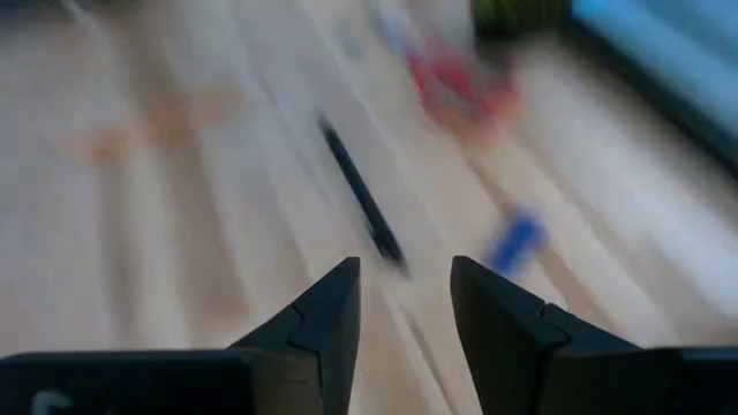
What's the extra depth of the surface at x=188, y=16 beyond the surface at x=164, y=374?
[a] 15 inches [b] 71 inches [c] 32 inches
[a]
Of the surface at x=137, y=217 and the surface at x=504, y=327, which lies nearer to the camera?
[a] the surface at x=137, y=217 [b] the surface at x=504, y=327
[b]
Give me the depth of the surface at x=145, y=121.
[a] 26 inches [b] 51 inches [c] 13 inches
[c]
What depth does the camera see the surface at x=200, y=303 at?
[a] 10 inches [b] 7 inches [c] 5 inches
[a]
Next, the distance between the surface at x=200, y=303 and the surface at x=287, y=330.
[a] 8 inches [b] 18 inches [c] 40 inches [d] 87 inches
[a]
